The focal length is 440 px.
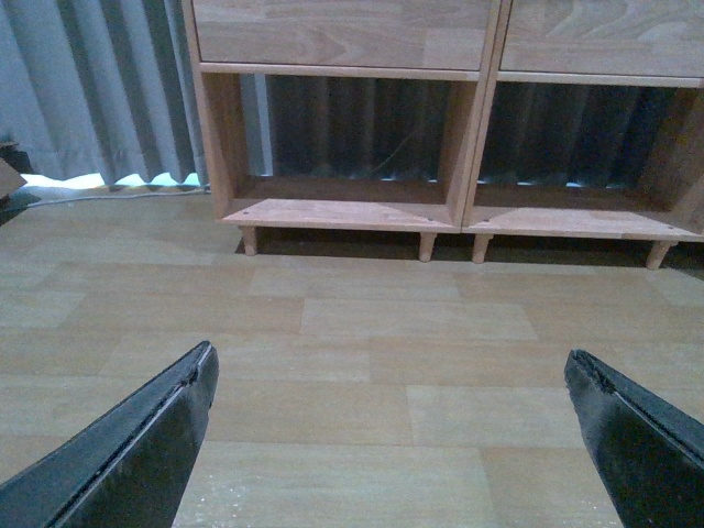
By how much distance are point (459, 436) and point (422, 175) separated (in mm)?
890

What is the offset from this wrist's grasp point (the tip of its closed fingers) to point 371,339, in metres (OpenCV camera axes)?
(0.030, 0.117, 0.779)

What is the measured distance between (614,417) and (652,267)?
129.2 centimetres

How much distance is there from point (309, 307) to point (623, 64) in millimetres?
813

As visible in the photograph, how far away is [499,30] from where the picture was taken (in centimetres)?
84.7

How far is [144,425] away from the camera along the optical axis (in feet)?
0.239

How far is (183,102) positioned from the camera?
1368 mm

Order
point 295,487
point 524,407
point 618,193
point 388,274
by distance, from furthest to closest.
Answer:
1. point 618,193
2. point 388,274
3. point 524,407
4. point 295,487

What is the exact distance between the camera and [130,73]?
4.192 ft

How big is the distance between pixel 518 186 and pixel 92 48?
1.315m

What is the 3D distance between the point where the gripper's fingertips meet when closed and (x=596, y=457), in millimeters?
47

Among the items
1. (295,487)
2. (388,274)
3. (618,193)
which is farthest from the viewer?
(618,193)

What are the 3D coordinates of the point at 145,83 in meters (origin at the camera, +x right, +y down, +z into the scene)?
(-0.602, -0.548, 1.274)

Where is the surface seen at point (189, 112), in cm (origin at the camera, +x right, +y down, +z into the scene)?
(-49.7, -48.4, 134.0)

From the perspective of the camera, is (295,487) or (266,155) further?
(266,155)

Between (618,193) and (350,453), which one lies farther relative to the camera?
(618,193)

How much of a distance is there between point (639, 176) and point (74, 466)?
5.302 feet

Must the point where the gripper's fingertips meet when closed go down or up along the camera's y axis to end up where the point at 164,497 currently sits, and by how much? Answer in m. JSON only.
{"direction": "down", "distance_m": 0.021}

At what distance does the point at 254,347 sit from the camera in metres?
0.853

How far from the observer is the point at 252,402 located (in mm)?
743

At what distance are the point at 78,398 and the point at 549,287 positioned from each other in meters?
1.002

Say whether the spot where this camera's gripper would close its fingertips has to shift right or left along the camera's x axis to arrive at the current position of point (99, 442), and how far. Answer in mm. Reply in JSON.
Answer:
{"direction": "left", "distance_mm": 49}

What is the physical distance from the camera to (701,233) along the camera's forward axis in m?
1.121

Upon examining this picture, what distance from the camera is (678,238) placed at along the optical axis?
3.652ft

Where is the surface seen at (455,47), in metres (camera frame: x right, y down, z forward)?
(0.206, -0.440, 0.863)

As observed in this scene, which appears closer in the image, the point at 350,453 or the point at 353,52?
the point at 350,453

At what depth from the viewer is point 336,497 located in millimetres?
610
